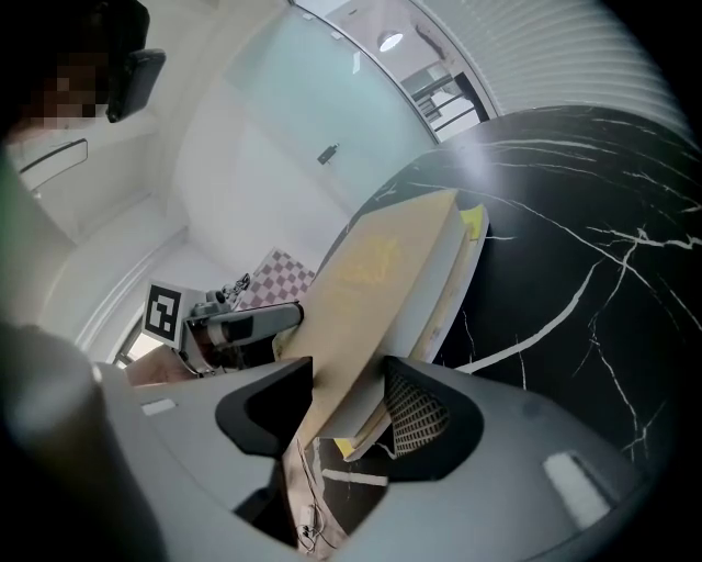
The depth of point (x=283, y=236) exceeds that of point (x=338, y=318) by 168.3 cm.
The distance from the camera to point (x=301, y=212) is 159.2 cm.
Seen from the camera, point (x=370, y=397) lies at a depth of 8.9 cm.
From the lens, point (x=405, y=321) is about 9.8 cm away.
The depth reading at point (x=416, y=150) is 115.5 cm.
